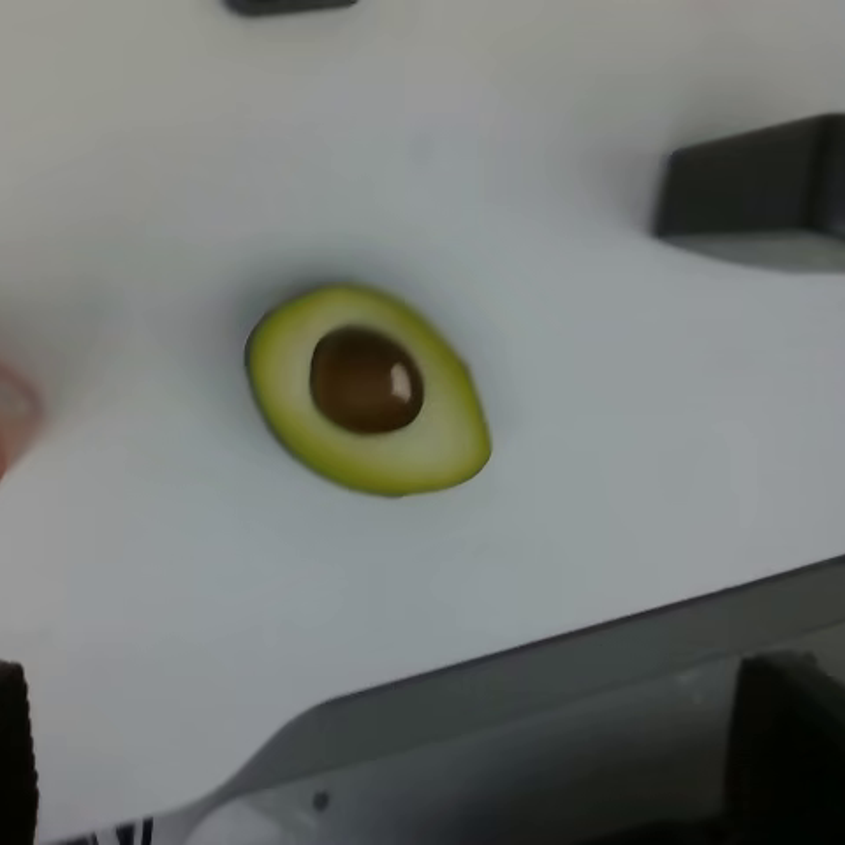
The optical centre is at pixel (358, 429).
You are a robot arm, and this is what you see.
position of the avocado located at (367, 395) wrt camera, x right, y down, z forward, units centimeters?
0.3, -1.0, 32.4
